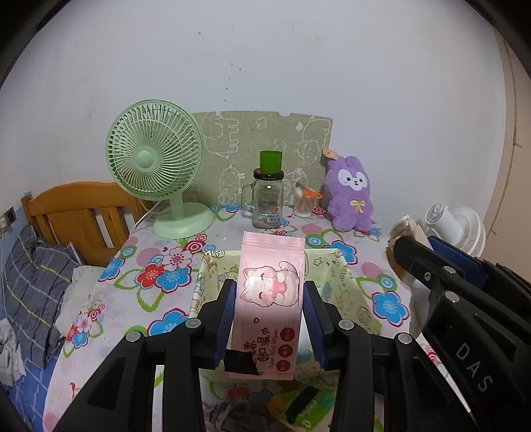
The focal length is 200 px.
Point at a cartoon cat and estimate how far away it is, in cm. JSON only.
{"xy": [266, 285], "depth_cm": 11.6}
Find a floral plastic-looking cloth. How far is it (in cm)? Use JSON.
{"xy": [144, 290], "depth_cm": 32.2}
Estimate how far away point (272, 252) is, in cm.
12.4
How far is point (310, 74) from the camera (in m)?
0.427
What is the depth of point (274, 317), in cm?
11.0
